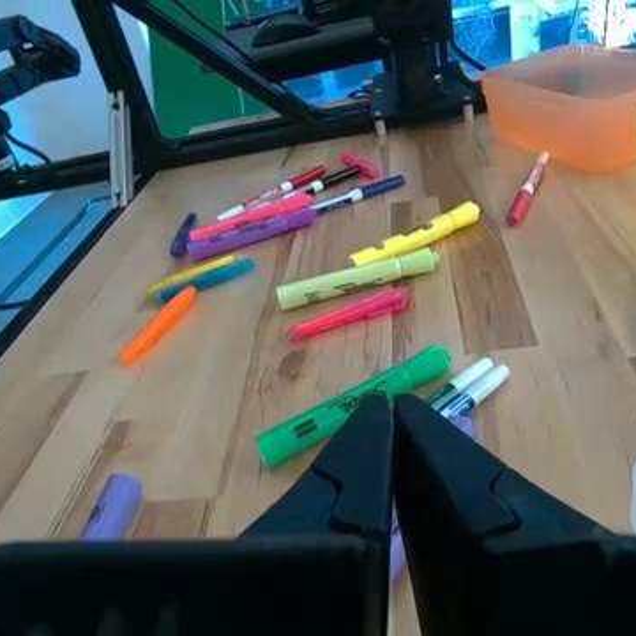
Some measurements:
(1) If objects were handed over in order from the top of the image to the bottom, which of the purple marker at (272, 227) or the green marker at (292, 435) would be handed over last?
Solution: the green marker
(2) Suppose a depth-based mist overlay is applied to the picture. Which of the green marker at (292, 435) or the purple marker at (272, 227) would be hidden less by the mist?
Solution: the green marker
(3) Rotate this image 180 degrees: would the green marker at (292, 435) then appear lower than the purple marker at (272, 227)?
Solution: no
